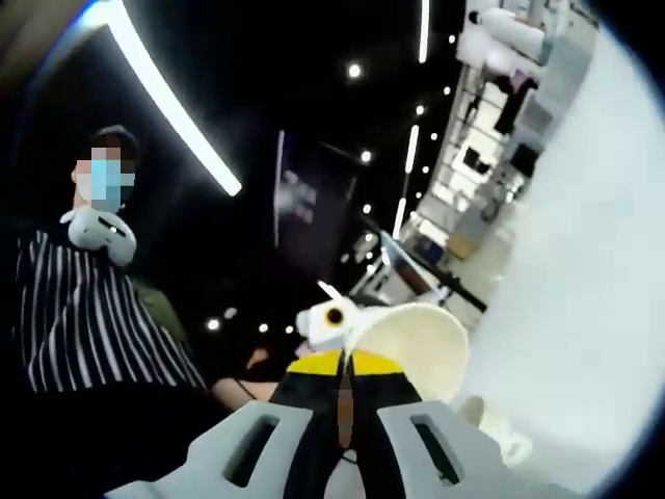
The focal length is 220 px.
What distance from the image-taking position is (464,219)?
4.614 meters

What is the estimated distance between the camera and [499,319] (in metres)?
0.418

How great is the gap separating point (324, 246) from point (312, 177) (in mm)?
287

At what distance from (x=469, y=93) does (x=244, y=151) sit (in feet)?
17.403

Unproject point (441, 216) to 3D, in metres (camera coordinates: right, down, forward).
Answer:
(2.386, -0.901, 5.016)

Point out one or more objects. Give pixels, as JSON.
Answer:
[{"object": "cream-lined paper cup", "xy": [421, 348]}, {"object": "white table", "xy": [582, 260]}]

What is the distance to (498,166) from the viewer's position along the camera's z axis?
151.02 inches

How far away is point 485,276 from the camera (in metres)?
3.182

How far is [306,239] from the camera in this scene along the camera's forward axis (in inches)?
35.96

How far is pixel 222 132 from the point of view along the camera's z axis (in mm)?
1687

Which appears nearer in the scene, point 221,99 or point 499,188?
point 221,99

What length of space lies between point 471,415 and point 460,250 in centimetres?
526.8

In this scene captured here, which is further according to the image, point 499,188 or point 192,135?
point 499,188

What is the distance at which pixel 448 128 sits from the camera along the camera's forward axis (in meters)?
4.488

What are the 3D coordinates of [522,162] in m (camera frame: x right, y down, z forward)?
(3.308, -1.686, 2.838)

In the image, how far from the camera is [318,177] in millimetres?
672

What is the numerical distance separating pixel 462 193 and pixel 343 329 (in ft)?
17.817

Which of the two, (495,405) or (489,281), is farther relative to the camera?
(489,281)
